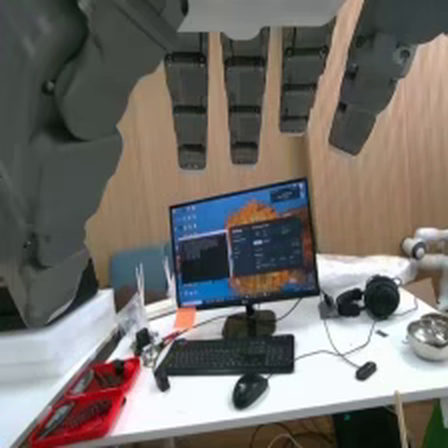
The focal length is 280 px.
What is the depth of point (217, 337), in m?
1.04
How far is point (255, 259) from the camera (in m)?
1.04
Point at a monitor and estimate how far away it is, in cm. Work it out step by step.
Location: (249, 249)
Edges: (174, 262), (312, 246)
Size in the image = sqrt((312 - 174)^2 + (262 - 246)^2) = 139 px
Physical size ≈ 53.1 cm
Distance from the camera = focal length * physical size / size in the image = 280 * 53.1 / 139 = 107.0 cm
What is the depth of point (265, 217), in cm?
103.1
